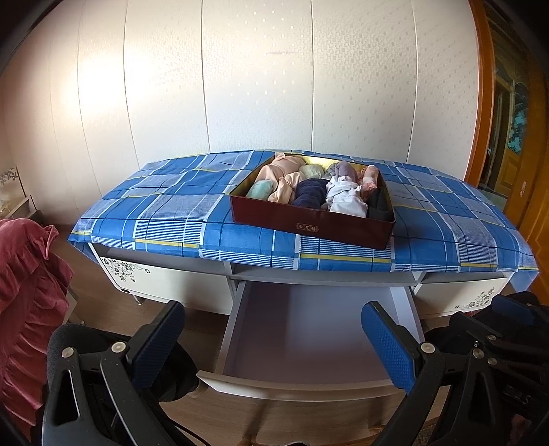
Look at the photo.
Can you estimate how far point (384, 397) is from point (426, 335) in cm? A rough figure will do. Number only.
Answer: 22
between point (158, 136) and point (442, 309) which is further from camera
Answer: point (158, 136)
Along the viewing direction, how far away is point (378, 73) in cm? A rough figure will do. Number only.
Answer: 50
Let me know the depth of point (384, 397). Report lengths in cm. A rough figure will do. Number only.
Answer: 41
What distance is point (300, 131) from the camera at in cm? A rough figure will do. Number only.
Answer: 69
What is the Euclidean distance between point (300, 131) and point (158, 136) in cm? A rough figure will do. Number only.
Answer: 59
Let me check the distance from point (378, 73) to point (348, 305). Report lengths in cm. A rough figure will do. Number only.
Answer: 78
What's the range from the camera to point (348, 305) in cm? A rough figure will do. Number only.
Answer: 52
